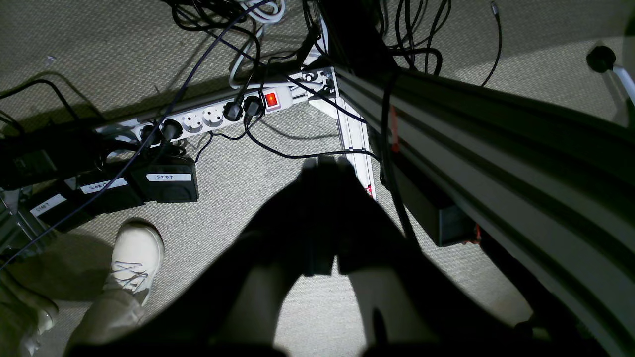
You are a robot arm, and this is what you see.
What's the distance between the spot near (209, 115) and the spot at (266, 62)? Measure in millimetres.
Straight line: 194 millimeters.
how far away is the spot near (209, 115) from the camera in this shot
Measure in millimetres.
651 millimeters or so.
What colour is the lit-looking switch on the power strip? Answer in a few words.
Red or orange-red
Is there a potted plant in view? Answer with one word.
No
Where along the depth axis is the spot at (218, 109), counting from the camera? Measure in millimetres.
Looks like 645 millimeters.
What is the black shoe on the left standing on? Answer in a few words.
The shoe is whitish, on grey carpet
